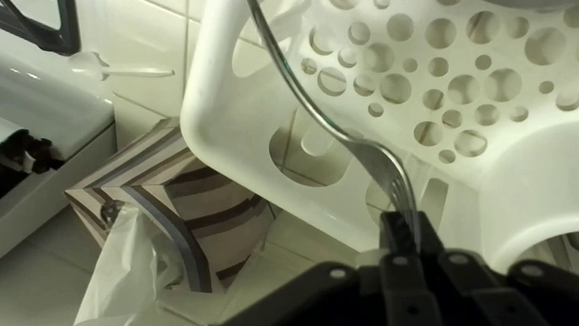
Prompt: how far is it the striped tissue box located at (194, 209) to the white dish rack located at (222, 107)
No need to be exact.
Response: About 9 cm

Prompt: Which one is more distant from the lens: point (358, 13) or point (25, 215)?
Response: Point (25, 215)

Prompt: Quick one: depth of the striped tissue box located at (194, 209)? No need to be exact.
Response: About 35 cm

